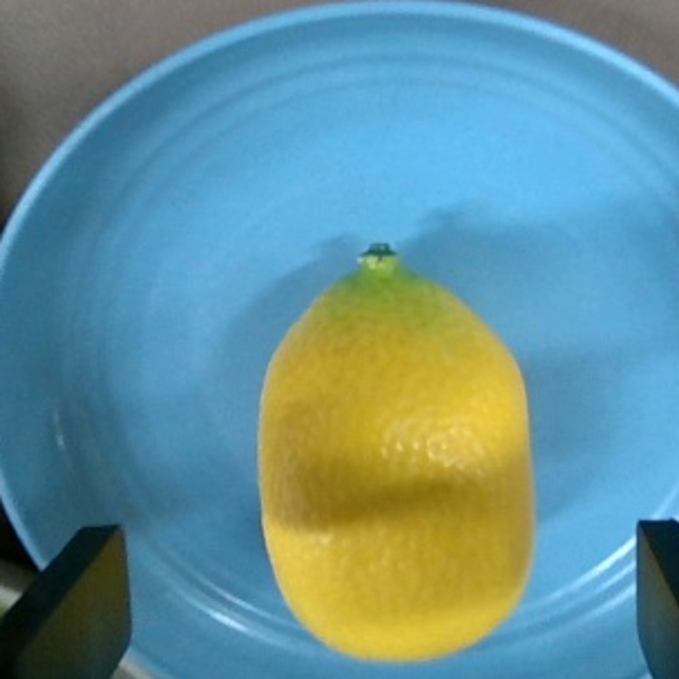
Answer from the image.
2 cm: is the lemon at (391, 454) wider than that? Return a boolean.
True
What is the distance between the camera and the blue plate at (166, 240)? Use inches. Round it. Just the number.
8
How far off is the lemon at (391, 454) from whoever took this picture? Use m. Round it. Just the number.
0.16
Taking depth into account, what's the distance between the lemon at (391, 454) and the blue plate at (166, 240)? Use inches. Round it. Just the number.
3
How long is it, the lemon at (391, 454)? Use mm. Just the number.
88
